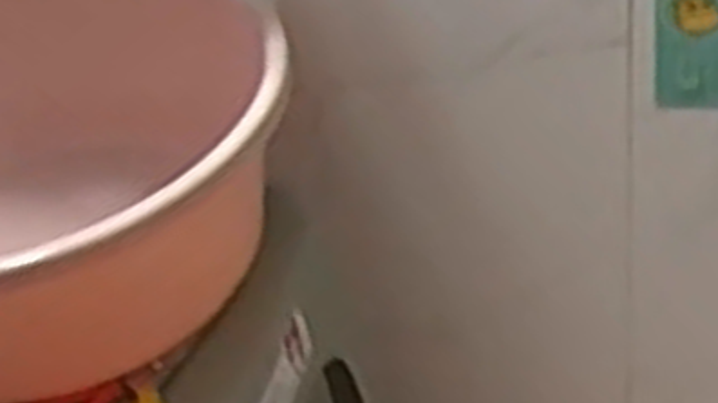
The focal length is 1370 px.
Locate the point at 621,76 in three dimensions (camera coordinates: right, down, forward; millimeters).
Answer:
(193, -92, 998)

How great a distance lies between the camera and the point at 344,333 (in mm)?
1282

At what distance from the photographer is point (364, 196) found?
113.7 centimetres

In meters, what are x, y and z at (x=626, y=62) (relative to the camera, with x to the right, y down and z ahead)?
(0.194, -0.101, 0.984)

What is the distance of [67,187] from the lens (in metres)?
1.01

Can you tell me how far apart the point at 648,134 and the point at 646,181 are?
49 mm

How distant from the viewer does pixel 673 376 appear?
118.0cm

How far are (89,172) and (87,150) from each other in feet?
0.06

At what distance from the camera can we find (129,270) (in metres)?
0.77

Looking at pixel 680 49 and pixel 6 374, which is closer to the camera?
pixel 6 374

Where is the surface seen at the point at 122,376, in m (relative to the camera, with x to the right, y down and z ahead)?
(-0.146, 0.108, 0.849)

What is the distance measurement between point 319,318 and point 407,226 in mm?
138

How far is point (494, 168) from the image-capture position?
1129mm

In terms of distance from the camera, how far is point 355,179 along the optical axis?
1.12 m

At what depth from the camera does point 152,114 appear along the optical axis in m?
1.01

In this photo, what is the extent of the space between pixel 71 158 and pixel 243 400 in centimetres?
28.2

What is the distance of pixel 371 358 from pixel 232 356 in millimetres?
478

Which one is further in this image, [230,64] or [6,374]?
[230,64]

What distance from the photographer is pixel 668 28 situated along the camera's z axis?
3.121 ft

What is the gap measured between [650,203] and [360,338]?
32.9cm
